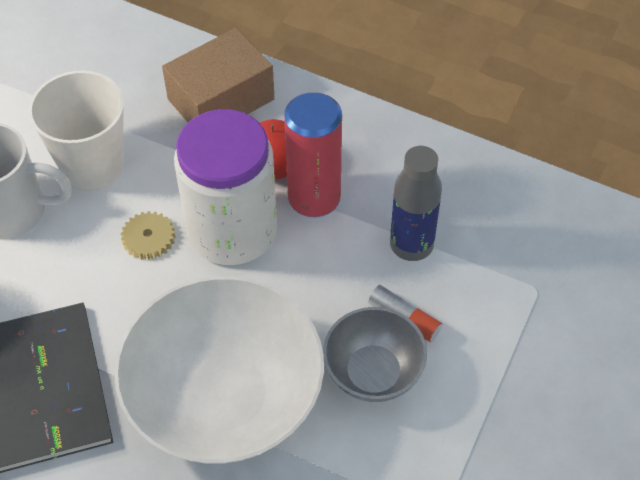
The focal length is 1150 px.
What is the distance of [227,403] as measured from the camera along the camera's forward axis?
1.026m

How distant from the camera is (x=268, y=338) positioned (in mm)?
1048

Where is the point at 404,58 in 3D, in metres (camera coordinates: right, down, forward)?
(0.184, -0.394, 2.496)

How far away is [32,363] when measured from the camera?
104.1 centimetres

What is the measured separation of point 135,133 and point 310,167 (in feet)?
0.764

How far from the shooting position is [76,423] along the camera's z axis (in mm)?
1007

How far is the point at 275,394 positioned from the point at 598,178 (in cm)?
144.2

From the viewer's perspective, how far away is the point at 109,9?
4.291ft

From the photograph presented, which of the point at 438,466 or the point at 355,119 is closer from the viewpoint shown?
the point at 438,466

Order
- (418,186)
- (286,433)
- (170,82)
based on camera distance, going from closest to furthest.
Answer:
(286,433), (418,186), (170,82)

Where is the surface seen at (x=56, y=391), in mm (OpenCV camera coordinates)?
(-235, 135, 1025)

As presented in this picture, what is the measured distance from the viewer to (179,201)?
1.155m

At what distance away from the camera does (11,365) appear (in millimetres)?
1039

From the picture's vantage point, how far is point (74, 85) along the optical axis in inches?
44.76

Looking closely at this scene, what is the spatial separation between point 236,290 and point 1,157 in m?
0.288

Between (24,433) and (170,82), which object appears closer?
(24,433)

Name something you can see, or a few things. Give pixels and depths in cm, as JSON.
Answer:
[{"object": "mug", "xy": [23, 186], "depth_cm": 109.0}, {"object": "bowl", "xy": [219, 369], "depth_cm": 104.5}]

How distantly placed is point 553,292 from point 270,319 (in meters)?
0.273
